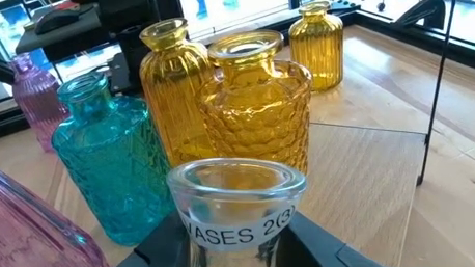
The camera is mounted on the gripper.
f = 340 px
**If a robot used the yellow vase @ <316, 30>'s position as its estimate of where the ribbed pink vase @ <35, 85> is, which way would that estimate be off in the image, left or right?**
Right

**Does nudging the yellow vase @ <316, 30> on its right side, as the camera sees it, move it farther or closer, relative to the ribbed pink vase @ <35, 85>?**
Closer

**Scanning the image right to left, which of the amber vase @ <254, 98> or the teal vase @ <106, 144> would the arm reach last?**
The teal vase

**If a divider were set up midway between the amber vase @ <254, 98> and the teal vase @ <106, 144>, which compartment would the amber vase @ <254, 98> end up in, from the camera's view: right or left?**
Right

